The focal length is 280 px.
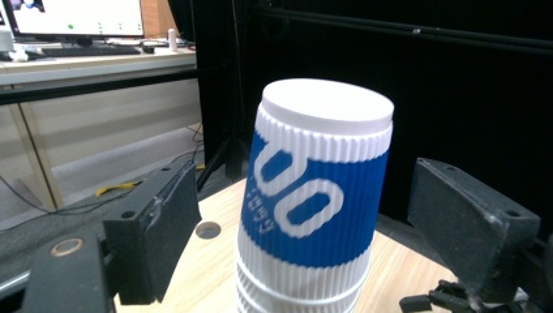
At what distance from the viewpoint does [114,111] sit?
157.6cm

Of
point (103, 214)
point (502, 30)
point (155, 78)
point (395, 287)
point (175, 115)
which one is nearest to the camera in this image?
point (395, 287)

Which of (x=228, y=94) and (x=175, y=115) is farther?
(x=175, y=115)

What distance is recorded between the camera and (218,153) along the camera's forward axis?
68.20 inches

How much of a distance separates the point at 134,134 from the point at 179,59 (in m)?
0.536

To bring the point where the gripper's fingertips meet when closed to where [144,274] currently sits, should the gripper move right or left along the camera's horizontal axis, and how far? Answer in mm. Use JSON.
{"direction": "left", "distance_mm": 41}

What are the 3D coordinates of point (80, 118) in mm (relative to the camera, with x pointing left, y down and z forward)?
(1013, -199, 1447)

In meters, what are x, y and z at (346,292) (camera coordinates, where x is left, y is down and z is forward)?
(-0.035, 0.068, 0.141)

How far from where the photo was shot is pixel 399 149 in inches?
47.05

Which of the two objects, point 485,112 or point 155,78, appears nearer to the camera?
point 485,112

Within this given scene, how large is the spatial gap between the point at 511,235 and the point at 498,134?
3.745 feet

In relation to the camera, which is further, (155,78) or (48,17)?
(48,17)

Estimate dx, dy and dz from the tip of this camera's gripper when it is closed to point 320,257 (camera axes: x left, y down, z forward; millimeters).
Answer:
(-10, 37, 12)

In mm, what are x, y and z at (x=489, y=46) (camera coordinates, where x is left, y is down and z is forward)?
(-684, -355, 902)

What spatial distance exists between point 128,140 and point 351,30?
138.0 cm

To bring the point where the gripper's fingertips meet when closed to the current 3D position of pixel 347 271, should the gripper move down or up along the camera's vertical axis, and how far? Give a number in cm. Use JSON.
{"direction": "down", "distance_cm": 4.8}

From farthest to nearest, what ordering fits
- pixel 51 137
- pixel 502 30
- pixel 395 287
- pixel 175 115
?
pixel 175 115 > pixel 51 137 > pixel 502 30 > pixel 395 287

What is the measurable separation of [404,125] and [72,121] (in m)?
1.584

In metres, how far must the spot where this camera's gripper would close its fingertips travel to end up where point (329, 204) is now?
0.017

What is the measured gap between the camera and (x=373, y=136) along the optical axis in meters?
0.110

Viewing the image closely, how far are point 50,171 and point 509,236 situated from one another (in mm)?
1810

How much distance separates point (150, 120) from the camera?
69.85 inches

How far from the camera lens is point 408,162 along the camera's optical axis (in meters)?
1.187

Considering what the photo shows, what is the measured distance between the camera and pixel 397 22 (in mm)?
1077

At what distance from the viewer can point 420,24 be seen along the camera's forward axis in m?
1.039

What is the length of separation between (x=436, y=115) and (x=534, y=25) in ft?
1.202

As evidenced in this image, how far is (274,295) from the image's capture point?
0.138m
